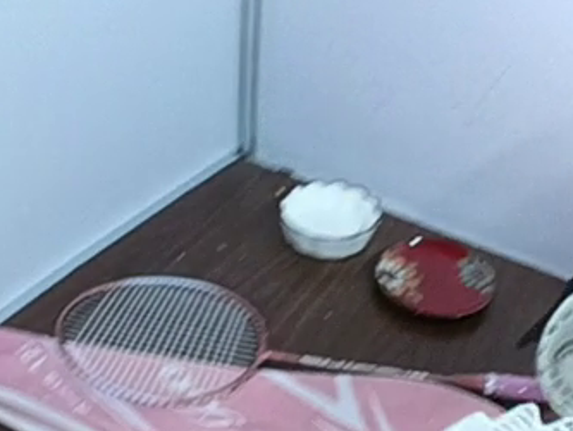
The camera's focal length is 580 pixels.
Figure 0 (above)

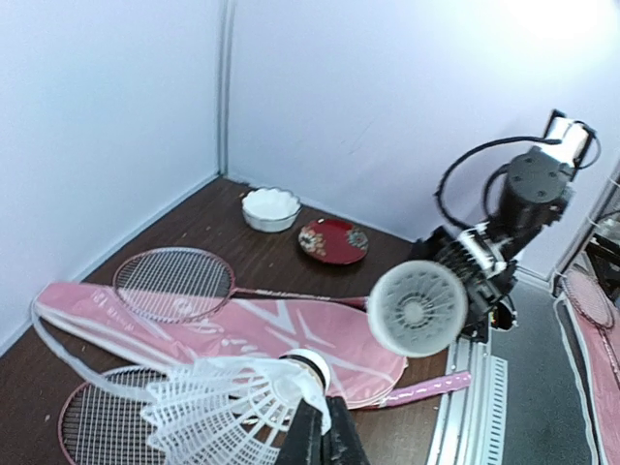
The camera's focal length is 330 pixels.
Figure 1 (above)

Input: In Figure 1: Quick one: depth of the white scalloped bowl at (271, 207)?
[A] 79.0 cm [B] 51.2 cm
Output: A
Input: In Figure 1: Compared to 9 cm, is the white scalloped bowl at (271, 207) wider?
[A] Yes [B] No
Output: A
